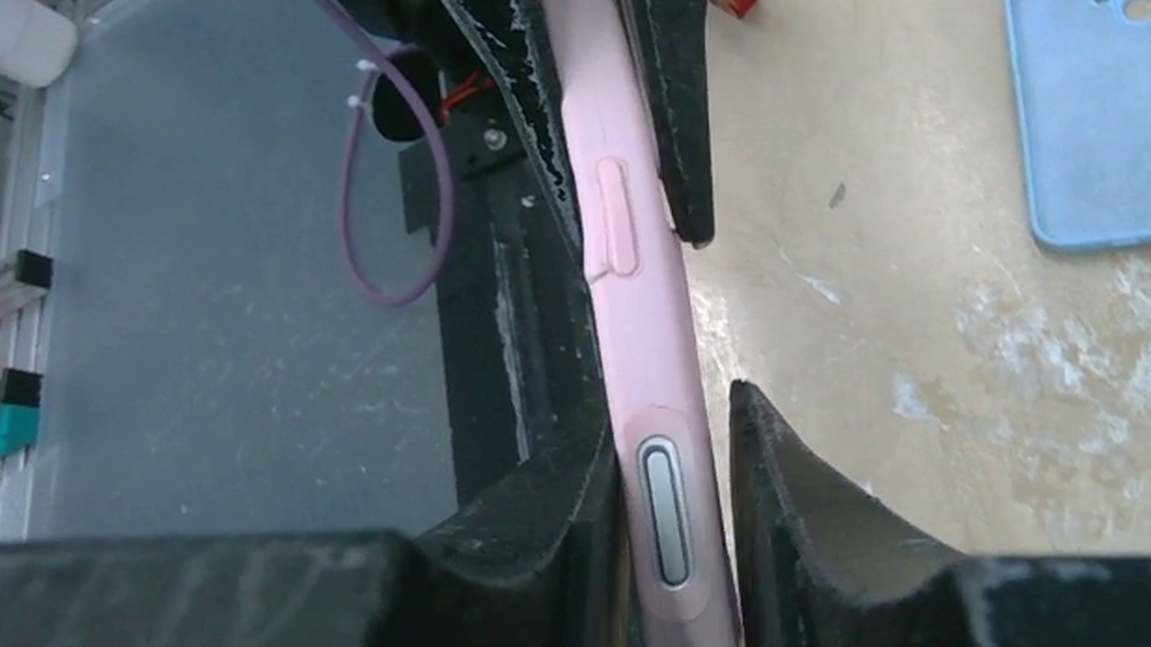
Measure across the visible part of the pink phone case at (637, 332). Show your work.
Actual size ≈ 1.2 cm
Edges: (600, 339), (690, 324)
Apparent size = √((690 − 600)² + (339 − 324)²) = 91 px
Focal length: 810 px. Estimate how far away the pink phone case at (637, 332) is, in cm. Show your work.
Depth = focal length × actual size ÷ apparent size = 810 × 1.2 ÷ 91 = 10.7 cm
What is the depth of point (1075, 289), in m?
0.360
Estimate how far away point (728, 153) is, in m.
0.455
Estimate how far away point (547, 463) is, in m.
0.102
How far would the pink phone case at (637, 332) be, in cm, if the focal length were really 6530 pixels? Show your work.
Depth = focal length × actual size ÷ apparent size = 6530 × 1.2 ÷ 91 = 86.1 cm
